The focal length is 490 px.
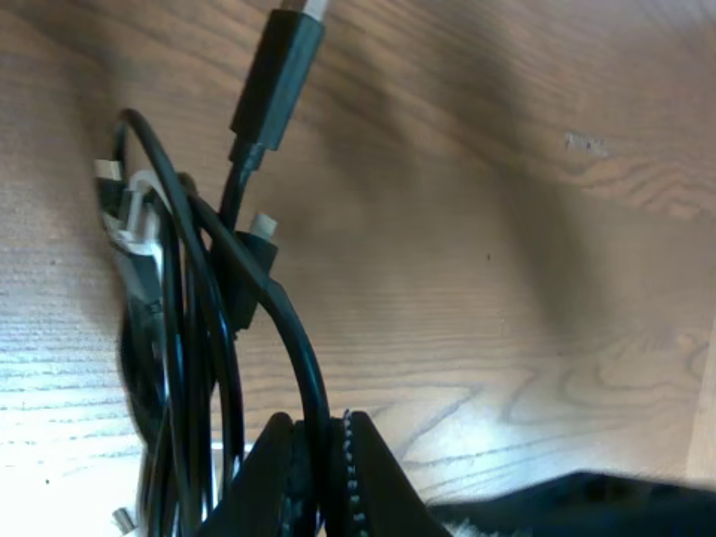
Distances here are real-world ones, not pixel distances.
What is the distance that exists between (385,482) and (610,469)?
695mm

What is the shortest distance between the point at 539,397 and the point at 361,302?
0.882 ft

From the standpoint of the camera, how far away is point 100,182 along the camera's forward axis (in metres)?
0.200

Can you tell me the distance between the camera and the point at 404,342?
354 mm

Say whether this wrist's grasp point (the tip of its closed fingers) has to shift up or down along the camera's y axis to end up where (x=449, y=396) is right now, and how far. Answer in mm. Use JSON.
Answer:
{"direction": "down", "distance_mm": 69}

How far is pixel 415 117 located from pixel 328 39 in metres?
0.082

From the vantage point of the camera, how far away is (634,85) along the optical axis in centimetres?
52.9

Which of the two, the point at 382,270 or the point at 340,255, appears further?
the point at 382,270

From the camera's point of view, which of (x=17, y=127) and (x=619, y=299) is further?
(x=619, y=299)

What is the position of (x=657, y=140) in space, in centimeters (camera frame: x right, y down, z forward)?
(34.6, -14.8, 58.6)

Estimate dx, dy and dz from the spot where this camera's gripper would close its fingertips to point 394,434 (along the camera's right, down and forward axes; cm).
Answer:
(3.5, 9.0, 26.7)

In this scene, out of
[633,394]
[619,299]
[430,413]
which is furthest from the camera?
[633,394]

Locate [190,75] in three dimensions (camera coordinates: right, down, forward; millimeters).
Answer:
(-81, -93, 227)

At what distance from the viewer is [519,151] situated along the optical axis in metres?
0.411

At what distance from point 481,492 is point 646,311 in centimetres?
34.9

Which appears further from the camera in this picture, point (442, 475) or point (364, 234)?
point (442, 475)

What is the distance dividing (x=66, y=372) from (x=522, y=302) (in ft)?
1.204

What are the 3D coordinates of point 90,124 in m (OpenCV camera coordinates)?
(-0.117, -0.063, 0.202)

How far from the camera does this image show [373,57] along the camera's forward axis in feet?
0.977

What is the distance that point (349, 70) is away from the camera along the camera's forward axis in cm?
28.7

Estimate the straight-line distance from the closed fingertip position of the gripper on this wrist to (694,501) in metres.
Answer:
0.104

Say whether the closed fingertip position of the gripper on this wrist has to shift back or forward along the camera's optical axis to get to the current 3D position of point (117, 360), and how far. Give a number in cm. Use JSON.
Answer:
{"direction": "forward", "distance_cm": 12.9}

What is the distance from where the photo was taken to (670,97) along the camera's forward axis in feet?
1.942

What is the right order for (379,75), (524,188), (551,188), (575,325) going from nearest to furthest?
(379,75), (524,188), (551,188), (575,325)

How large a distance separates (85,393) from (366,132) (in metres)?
0.212

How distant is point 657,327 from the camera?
0.675m

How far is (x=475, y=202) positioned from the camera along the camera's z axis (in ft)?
1.251
